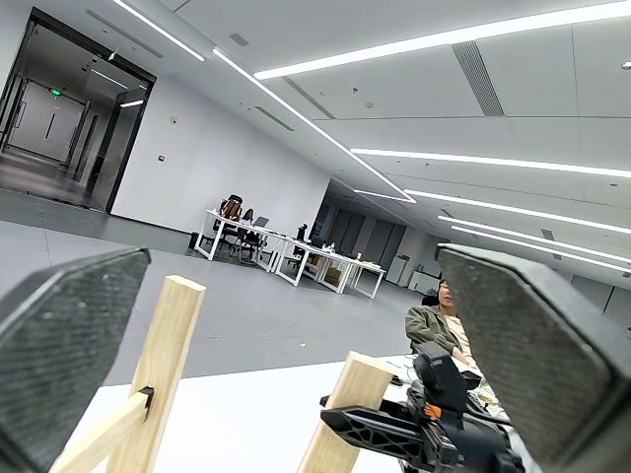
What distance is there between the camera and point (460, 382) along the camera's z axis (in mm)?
258

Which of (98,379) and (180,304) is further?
(180,304)

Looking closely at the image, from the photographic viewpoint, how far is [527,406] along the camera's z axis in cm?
6.2

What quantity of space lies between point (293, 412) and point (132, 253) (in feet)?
1.867

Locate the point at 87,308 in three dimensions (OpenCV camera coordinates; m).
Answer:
(-0.049, 0.014, 0.066)

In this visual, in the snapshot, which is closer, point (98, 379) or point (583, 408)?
point (583, 408)

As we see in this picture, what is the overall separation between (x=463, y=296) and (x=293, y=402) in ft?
1.953

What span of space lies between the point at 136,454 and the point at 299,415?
38.6 cm

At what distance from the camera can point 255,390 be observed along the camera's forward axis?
580mm

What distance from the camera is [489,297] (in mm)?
70

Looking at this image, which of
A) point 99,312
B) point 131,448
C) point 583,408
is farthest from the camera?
point 131,448

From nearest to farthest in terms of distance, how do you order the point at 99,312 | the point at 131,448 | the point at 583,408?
the point at 583,408 < the point at 99,312 < the point at 131,448

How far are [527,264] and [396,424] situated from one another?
0.231 m

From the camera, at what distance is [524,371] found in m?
0.062

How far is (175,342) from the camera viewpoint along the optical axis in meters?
0.229

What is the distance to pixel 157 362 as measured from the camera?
0.752 feet

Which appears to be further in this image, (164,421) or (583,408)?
(164,421)

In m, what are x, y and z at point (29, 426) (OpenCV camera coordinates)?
(-0.051, 0.033, 0.053)

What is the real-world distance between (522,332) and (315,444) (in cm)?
25.0

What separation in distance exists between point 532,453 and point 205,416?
19.92 inches

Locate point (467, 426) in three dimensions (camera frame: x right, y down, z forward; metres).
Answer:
(0.129, 0.148, 0.245)

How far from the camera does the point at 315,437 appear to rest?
25.8 centimetres

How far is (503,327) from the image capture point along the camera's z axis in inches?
2.63
